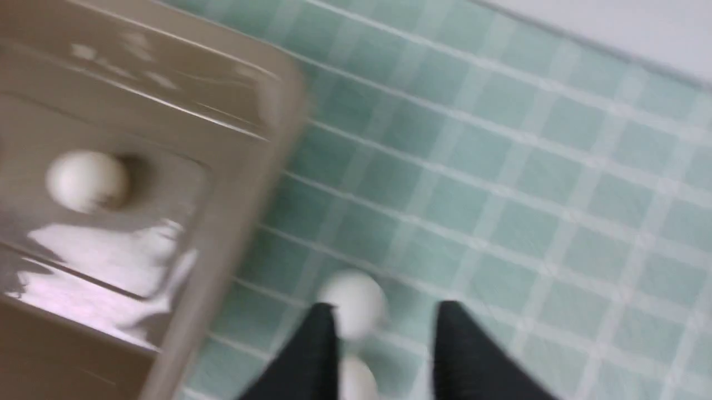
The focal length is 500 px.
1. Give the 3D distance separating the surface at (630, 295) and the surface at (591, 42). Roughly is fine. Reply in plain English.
Close to 0.17m.
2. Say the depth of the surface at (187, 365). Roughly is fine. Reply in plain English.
0.25m or so.
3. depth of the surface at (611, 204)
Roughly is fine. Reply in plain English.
0.33m from the camera.
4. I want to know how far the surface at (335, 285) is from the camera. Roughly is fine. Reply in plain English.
The depth is 0.31m.
